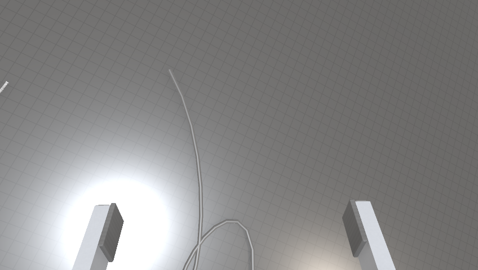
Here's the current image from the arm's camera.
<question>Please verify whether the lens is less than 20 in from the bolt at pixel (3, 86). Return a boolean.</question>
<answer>true</answer>
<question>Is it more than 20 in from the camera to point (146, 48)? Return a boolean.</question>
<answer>false</answer>
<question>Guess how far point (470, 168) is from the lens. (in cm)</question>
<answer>around 49.3 cm</answer>
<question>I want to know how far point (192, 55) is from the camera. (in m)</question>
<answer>around 0.403 m</answer>
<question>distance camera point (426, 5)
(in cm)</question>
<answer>around 51.6 cm</answer>
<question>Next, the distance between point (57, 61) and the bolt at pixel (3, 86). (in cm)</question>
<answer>around 5.9 cm</answer>
